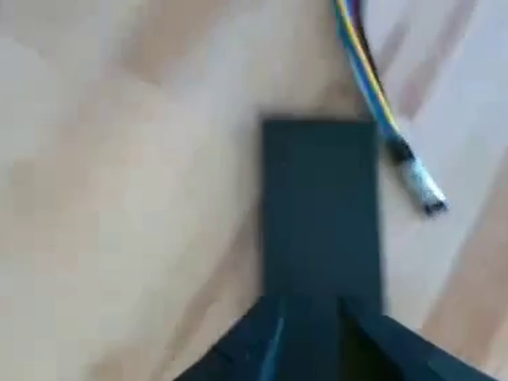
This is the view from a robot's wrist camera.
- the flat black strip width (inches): 2
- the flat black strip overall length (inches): 3
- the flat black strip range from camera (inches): 7
